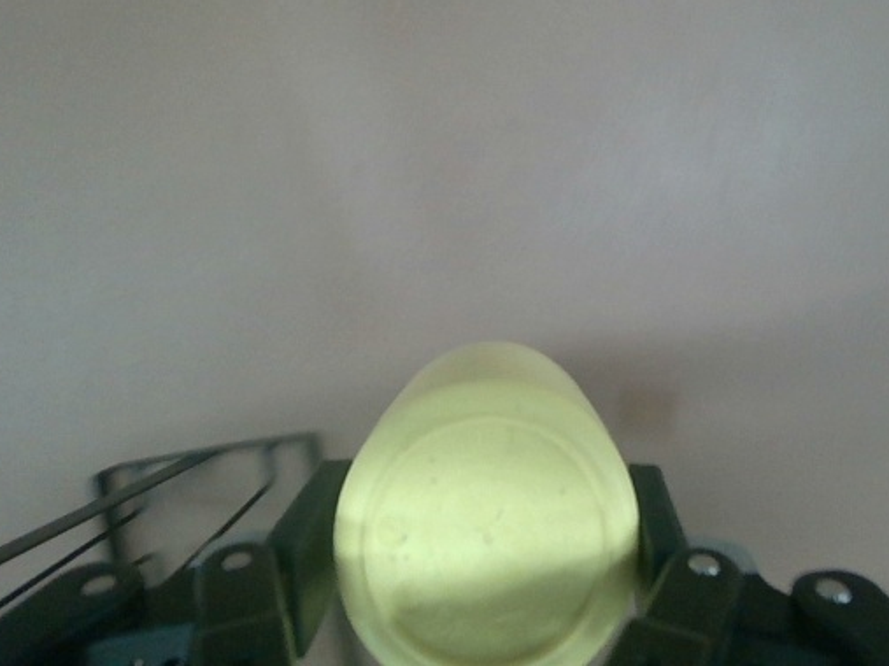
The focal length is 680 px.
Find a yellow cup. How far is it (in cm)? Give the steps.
Position in the image: (486, 512)
Edge pixels: (339, 504), (635, 504)
Apparent size = 635 - 339 = 296 px
Real size ~ 5.5 cm
Depth = focal length * real size / apparent size = 680 * 5.5 / 296 = 12.6 cm
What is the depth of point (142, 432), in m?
0.385
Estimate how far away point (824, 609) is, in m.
0.100
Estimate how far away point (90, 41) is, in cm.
39.1
